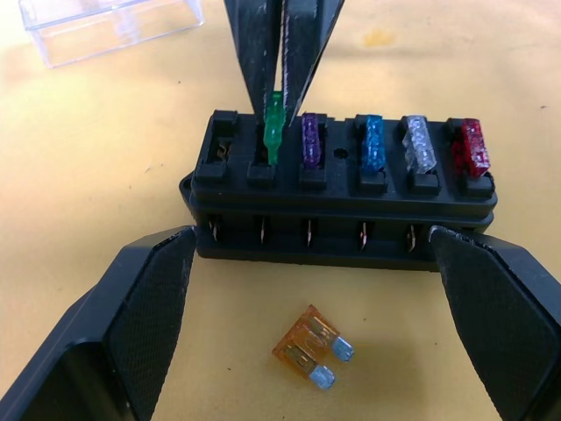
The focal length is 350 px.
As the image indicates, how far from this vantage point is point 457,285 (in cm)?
8.8

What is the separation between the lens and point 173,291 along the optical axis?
8.1cm

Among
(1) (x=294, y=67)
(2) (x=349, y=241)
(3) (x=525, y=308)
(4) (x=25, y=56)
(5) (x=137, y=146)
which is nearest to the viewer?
(3) (x=525, y=308)

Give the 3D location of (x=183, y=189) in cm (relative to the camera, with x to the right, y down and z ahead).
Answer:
(-3.6, -0.7, 13.0)

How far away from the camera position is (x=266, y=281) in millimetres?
117

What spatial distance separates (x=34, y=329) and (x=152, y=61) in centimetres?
14.6

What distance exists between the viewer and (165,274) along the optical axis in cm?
7.7

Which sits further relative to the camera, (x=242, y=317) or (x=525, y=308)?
(x=242, y=317)

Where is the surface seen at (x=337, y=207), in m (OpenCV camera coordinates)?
(0.017, 0.000, 0.104)

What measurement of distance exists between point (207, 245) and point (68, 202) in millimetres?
65

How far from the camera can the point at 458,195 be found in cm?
9.9

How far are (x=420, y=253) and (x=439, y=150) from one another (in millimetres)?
34

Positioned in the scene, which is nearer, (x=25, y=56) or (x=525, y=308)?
(x=525, y=308)

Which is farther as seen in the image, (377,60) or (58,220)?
(377,60)

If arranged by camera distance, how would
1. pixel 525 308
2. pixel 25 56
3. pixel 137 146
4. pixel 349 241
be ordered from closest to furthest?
pixel 525 308
pixel 349 241
pixel 137 146
pixel 25 56

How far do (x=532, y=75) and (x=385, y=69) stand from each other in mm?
73

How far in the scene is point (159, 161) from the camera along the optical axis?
0.485 feet

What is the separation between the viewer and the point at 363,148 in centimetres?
10.7

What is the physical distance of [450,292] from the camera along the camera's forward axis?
90 mm

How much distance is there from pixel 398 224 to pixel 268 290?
4.7 cm

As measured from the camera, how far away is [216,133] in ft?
0.382

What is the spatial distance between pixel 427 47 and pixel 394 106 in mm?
58

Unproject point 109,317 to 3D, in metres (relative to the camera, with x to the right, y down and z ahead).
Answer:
(-0.029, 0.018, 0.058)
